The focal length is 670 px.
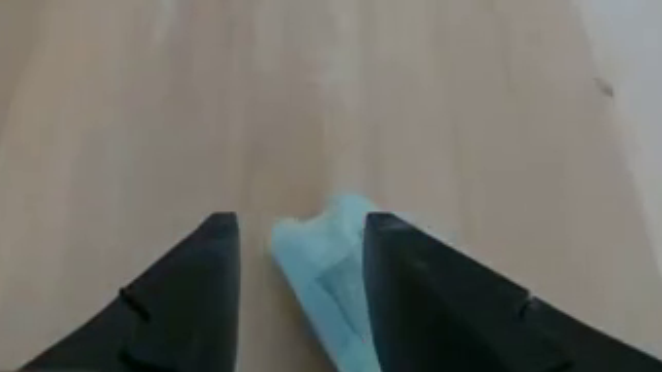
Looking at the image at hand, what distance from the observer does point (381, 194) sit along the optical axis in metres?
0.141

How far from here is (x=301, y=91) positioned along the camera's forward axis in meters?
0.147

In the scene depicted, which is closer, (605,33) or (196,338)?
(196,338)

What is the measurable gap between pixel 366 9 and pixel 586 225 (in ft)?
0.233

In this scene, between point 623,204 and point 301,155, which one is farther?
point 623,204

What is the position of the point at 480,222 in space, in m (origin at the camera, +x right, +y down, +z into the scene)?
(0.030, 0.007, 0.146)

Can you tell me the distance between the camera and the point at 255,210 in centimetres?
12.8

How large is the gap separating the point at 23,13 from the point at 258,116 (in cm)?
5.5

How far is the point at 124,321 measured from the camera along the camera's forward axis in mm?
67

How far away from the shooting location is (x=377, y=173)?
0.143 meters

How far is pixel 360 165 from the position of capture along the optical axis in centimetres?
14.2

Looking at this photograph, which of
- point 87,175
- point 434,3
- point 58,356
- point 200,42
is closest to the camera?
point 58,356

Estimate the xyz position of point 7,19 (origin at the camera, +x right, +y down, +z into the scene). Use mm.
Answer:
(-68, -35, 129)

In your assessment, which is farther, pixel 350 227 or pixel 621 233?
pixel 621 233

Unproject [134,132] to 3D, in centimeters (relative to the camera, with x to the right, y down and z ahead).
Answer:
(-3.9, -1.0, 12.7)

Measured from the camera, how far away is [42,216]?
112mm

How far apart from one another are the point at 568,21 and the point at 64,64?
13.7 cm

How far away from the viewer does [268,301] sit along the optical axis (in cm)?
12.0

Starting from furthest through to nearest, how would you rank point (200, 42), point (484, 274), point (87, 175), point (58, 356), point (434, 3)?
point (434, 3)
point (200, 42)
point (87, 175)
point (484, 274)
point (58, 356)

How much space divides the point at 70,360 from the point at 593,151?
141 millimetres

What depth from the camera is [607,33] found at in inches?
7.66

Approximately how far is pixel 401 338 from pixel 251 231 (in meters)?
0.044

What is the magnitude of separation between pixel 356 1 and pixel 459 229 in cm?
6.4
